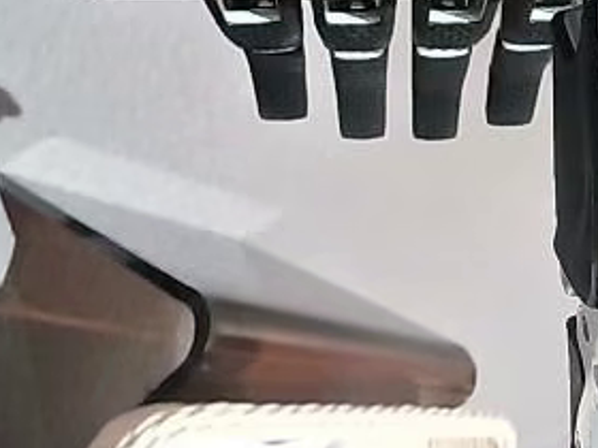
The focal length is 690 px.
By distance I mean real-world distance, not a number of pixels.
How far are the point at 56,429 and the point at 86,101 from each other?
0.315m

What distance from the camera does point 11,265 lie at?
26.62 inches

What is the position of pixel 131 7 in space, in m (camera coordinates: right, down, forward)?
(-0.168, -0.221, 0.728)

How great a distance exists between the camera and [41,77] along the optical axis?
26.79 inches

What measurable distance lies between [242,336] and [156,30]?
1.493ft

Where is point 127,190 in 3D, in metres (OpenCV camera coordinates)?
(-0.172, -0.035, 0.741)

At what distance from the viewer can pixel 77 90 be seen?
0.702 meters

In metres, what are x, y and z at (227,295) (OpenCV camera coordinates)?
(-0.040, 0.041, 0.418)

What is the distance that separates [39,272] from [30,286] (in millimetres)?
15

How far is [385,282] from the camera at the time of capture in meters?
1.004

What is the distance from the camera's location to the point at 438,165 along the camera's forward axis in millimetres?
1061

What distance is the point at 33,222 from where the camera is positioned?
0.669 meters

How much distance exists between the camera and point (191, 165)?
78.5cm

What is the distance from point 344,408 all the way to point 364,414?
0.049ft

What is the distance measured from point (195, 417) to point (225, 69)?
0.533m

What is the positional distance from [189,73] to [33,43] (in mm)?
160

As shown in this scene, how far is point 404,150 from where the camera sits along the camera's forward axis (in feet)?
3.302

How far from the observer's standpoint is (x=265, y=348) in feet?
1.344
